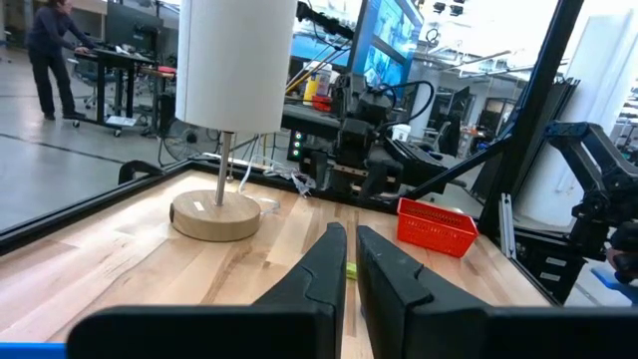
The surface at [283, 263] nearer to the lens than the surface at [584, 253]? True or false?
true
If you stretched a string from the surface at [6, 109] straight to the surface at [50, 214], how long would it be? A rough figure will do. Say it as you would aloud.
four thousand two hundred eighty-five millimetres
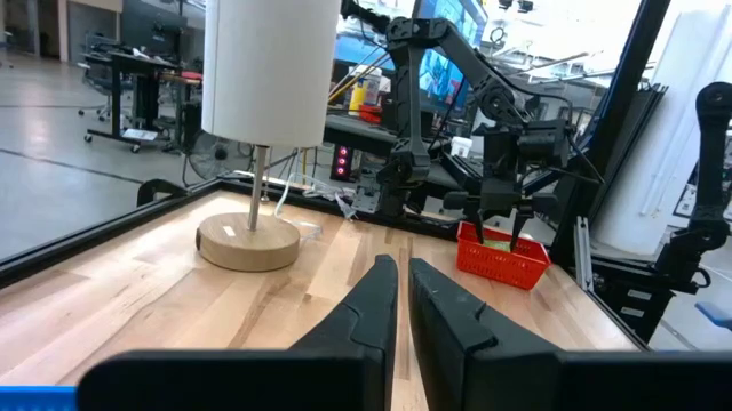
The surface at [232, 45] nearer to the lens than the surface at [597, 18]? True or false?
true
If you stretched a string from the surface at [316, 373] straight to the surface at [614, 206], how long would it be? A rough figure will do. Say it as you would aloud.
four thousand one hundred eighteen millimetres
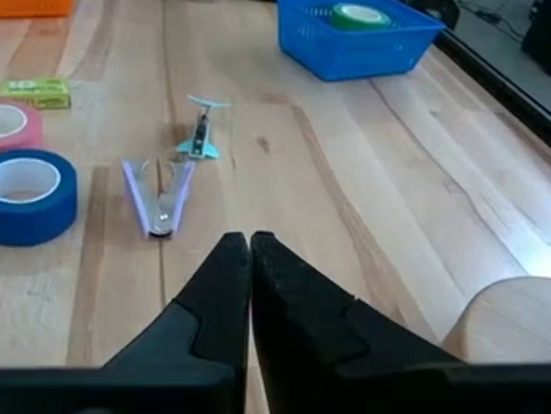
The surface at [336, 270] nearer to the lens than the surface at [126, 51]? True or false?
true
If you stretched a string from the surface at [246, 205] straight to the surface at [441, 360], how long would it be? A rough figure will do. Say it as you would aloud.
two hundred eighty-four millimetres
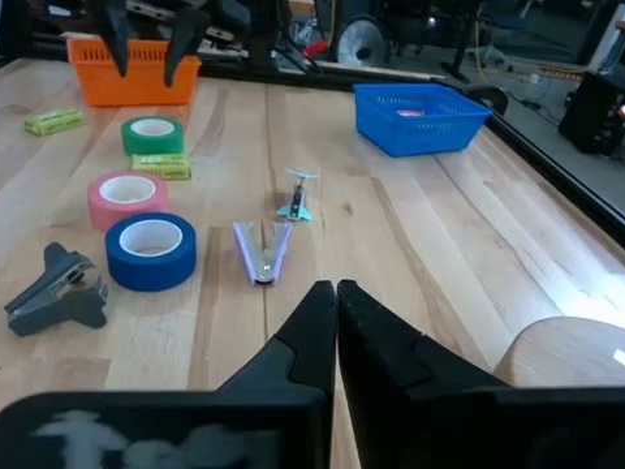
The surface at [307, 272] nearer to the lens than the surface at [534, 206]? True or false?
true
If you stretched a string from the surface at [50, 229] straight to the surface at [421, 162], how long would it be? A rough figure will do. Say it as you would aloud.
three hundred ninety-eight millimetres
